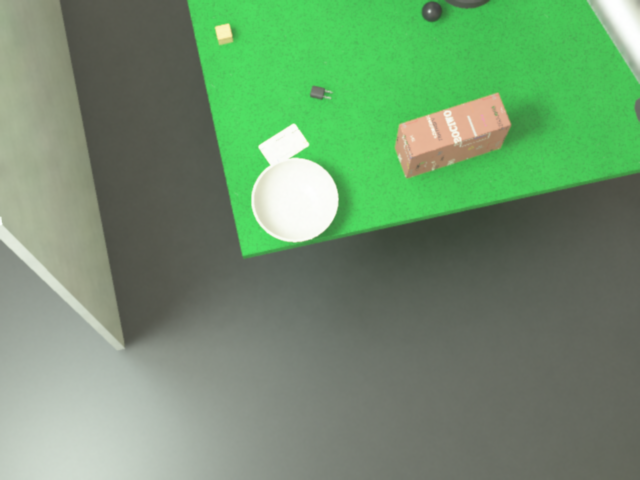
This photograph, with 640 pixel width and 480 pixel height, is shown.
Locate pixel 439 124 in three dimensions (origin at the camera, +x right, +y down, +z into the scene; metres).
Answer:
(0.224, -0.217, 2.299)

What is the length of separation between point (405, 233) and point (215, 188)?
1.610ft

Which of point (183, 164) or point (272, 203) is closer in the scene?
point (272, 203)

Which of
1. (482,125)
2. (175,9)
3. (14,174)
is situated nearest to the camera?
(14,174)

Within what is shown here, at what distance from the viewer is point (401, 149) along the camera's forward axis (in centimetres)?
236.7

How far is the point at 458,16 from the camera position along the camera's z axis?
2504 mm

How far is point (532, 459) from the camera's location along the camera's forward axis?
2924 millimetres

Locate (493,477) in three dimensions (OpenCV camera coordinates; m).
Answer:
(0.413, 0.565, 2.914)

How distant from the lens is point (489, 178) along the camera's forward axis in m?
2.422

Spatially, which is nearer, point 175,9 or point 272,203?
point 272,203

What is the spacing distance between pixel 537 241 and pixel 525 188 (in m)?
0.659

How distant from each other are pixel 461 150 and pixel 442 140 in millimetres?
79

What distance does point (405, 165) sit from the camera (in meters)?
2.380

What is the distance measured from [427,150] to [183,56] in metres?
1.086

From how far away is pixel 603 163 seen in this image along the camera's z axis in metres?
2.430

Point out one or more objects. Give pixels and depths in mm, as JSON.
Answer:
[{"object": "card", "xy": [283, 145], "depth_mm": 2436}, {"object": "block", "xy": [224, 34], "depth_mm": 2463}]

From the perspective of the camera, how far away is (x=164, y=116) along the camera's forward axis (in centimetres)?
312.9

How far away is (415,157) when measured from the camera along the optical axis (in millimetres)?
2296
